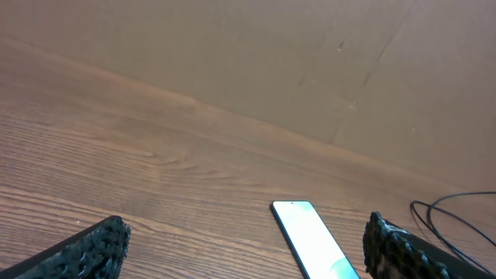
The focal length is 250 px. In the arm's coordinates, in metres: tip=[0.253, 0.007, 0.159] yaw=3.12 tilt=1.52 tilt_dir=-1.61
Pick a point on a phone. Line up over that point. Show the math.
Phone: pixel (321, 258)
Going straight down, the gripper lands: below the image
Offset right in the image ≈ 0.164 m
Offset up in the image ≈ 0.138 m
Image right, in the arm's axes = (cos(yaw), sin(yaw)) = (cos(3.12), sin(3.12)) = (-1.000, 0.022)
Image up, in the arm's axes = (-sin(yaw), cos(yaw)) = (-0.022, -1.000)
Move = offset right × image right + offset up × image up = 0.164 × (-1.000, 0.022) + 0.138 × (-0.022, -1.000) = (-0.167, -0.134) m
New position = tip + move = (0.253, 0.007) + (-0.167, -0.134) = (0.086, -0.127) m
Length of the move = √((-0.167)² + (-0.134)²) = 0.214 m
Lined up to begin with (within 0.02 m)? 0.214 ≥ 0.02, so no
